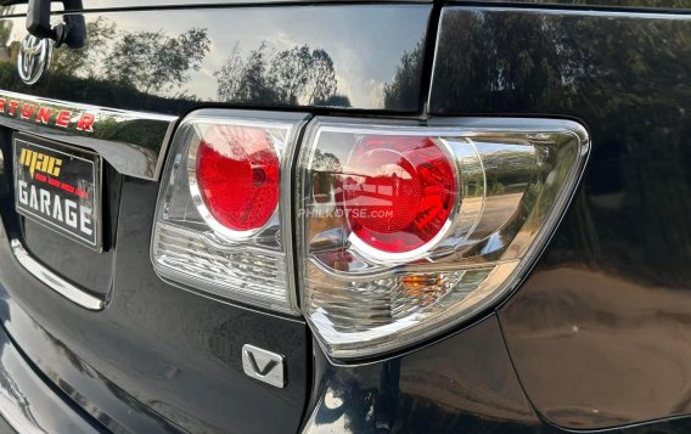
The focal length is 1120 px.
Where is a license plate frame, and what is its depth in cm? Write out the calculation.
Location: (59, 187)
Endpoints: (17, 133), (102, 248)
Size in the image = √((102 - 17)² + (248 - 133)²) = 143 px
Physical size ≈ 25.2 cm
Distance from the camera = focal length × physical size / size in the image = 1120 × 25.2 / 143 = 197.4 cm
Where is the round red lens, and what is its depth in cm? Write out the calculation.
Location: (398, 192)
Endpoints: (387, 252), (409, 136)
Size in the image = √((409 - 387)² + (252 - 136)²) = 118 px
Physical size ≈ 14.8 cm
Distance from the camera = focal length × physical size / size in the image = 1120 × 14.8 / 118 = 140.5 cm
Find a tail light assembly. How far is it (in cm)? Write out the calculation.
Location: (364, 217)
Endpoints: (156, 224), (565, 206)
Size in the image = √((565 - 156)² + (224 - 206)²) = 409 px
Physical size ≈ 52.6 cm
Distance from the camera = focal length × physical size / size in the image = 1120 × 52.6 / 409 = 144.0 cm
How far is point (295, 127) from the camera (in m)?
1.463
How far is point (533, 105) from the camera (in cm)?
140.8
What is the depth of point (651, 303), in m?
1.461
